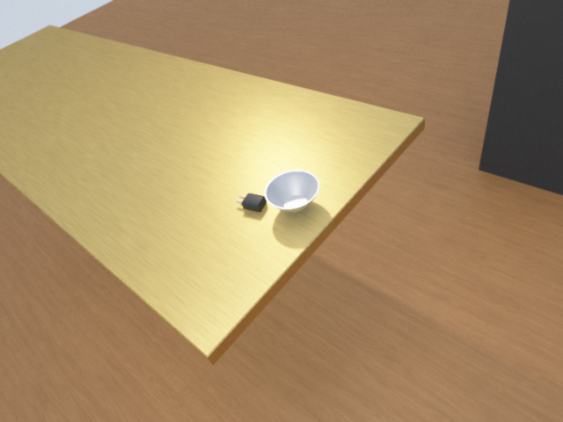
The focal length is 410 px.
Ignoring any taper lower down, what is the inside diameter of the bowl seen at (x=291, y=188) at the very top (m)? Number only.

0.094

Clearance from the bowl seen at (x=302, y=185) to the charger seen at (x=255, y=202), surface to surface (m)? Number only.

0.019

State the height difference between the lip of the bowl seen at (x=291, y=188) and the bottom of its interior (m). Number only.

0.037

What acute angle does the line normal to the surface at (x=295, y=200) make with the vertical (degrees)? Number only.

1

